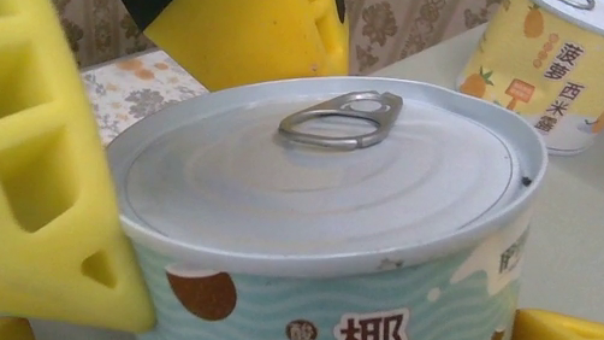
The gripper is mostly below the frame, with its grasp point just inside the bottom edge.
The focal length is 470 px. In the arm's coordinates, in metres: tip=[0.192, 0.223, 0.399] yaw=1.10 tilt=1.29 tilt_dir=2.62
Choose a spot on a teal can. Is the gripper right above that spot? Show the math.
Teal can: at (327, 229)
Spot straight below the gripper: (269, 337)
Gap right in the picture ≈ 0.000 m
Gap up in the picture ≈ -0.005 m (as if seen from straight overhead; perspective puts the point's pixel above the landing spot)
Picture right, in the arm's axes = (cos(yaw), sin(yaw)) = (cos(1.10), sin(1.10)) = (0.454, 0.891)
Picture up, in the arm's axes = (-sin(yaw), cos(yaw)) = (-0.891, 0.454)
Move = gap right × picture right + gap up × picture up = 0.000 × (0.454, 0.891) + (-0.005) × (-0.891, 0.454) = (0.004, -0.002) m
New position = tip + move = (0.192, 0.223) + (0.004, -0.002) = (0.196, 0.221) m
Distance to move = √(0.004² + (-0.002)²) = 0.004 m
Lined up (within 0.02 m)? 0.004 < 0.02, so yes
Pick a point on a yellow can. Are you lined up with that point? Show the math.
Yellow can: at (557, 58)
Spot straight below the gripper: (269, 337)
Gap right in the picture ≈ 0.126 m
Gap up in the picture ≈ 0.130 m
Picture right, in the arm's axes = (cos(yaw), sin(yaw)) = (cos(1.10), sin(1.10)) = (0.454, 0.891)
Picture up, in the arm's axes = (-sin(yaw), cos(yaw)) = (-0.891, 0.454)
Move = gap right × picture right + gap up × picture up = 0.126 × (0.454, 0.891) + 0.130 × (-0.891, 0.454) = (-0.059, 0.171) m
New position = tip + move = (0.192, 0.223) + (-0.059, 0.171) = (0.133, 0.394) m
Distance to move = √((-0.059)² + 0.171²) = 0.181 m
Lined up (within 0.02 m)? 0.181 ≥ 0.02, so no
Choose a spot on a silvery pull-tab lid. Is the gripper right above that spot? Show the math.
Silvery pull-tab lid: at (375, 109)
Spot straight below the gripper: (269, 337)
Gap right in the picture ≈ 0.015 m
Gap up in the picture ≈ 0.031 m
Picture right, in the arm's axes = (cos(yaw), sin(yaw)) = (cos(1.10), sin(1.10)) = (0.454, 0.891)
Picture up, in the arm's axes = (-sin(yaw), cos(yaw)) = (-0.891, 0.454)
Move = gap right × picture right + gap up × picture up = 0.015 × (0.454, 0.891) + 0.031 × (-0.891, 0.454) = (-0.021, 0.027) m
New position = tip + move = (0.192, 0.223) + (-0.021, 0.027) = (0.171, 0.250) m
Distance to move = √((-0.021)² + 0.027²) = 0.034 m
Lined up (within 0.02 m)? 0.034 ≥ 0.02, so no
